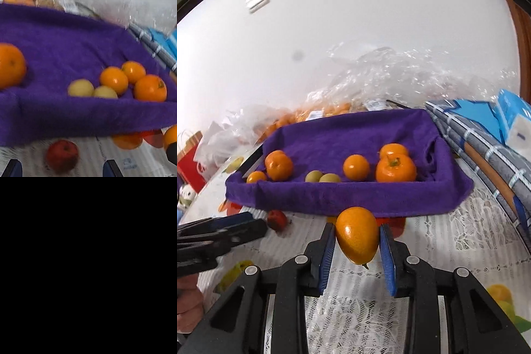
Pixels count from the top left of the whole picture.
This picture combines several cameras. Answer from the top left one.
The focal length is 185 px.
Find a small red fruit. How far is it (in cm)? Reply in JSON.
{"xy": [62, 156], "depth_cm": 12.7}
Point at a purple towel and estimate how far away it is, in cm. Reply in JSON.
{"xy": [36, 118], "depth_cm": 12.7}
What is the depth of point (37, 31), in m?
0.262
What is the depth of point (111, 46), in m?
0.282
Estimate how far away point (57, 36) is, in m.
0.268
